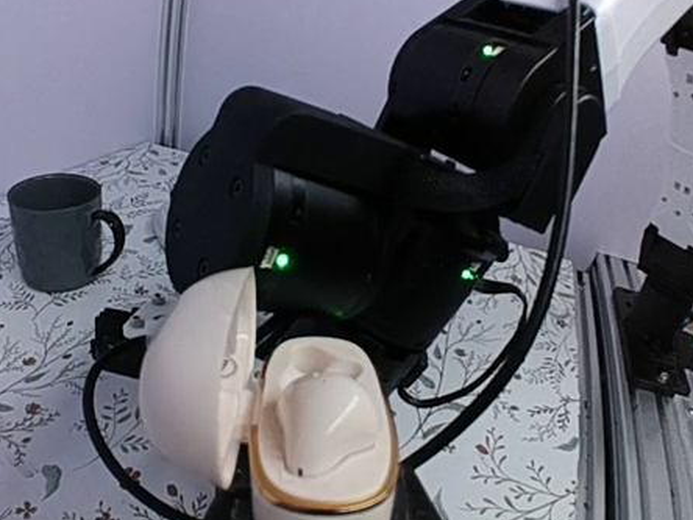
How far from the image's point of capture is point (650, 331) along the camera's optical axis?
0.498 metres

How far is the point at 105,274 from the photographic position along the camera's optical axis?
0.486m

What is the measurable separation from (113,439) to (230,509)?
0.293 meters

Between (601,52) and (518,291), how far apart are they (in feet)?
1.358

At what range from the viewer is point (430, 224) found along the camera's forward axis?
18.6 cm

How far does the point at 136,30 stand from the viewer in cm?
74.0

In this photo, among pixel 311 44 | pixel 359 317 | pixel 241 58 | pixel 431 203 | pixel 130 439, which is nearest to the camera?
pixel 431 203

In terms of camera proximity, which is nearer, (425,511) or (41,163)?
(425,511)

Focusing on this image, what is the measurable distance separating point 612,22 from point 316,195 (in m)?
0.143

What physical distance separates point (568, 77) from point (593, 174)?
0.598 meters

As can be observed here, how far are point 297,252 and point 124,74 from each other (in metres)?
0.745

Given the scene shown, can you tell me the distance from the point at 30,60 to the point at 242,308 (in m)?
0.678

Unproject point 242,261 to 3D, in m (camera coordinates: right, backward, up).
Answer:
(-0.028, -0.143, -0.001)

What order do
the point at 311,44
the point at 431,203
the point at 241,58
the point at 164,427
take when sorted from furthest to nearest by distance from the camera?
the point at 241,58
the point at 311,44
the point at 431,203
the point at 164,427

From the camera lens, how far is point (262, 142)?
0.463ft

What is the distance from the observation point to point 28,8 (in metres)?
0.536

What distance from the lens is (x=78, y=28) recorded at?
0.628 meters

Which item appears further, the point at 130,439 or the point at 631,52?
the point at 130,439

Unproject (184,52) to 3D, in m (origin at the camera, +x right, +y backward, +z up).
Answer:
(-0.274, -0.828, 0.351)

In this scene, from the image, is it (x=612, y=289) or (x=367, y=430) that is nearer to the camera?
(x=367, y=430)

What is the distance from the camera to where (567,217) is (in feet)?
0.554

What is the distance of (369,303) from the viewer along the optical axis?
0.182 meters

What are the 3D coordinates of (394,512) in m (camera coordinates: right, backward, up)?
(0.007, -0.074, -0.038)
